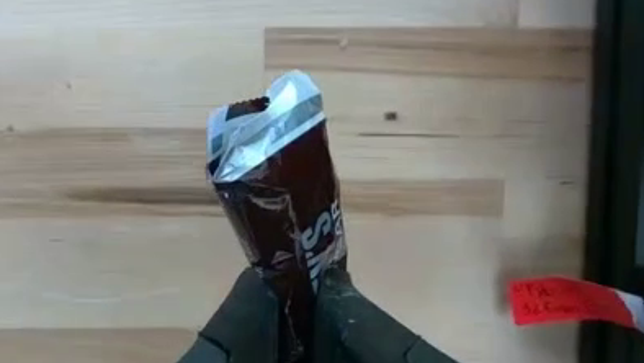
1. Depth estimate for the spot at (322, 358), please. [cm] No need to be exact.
9
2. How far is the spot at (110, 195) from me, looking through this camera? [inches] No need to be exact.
6
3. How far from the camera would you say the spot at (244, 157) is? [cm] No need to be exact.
9
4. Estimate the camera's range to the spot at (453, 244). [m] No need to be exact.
0.16
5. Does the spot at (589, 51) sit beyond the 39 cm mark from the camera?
No
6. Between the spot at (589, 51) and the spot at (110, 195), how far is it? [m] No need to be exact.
0.14
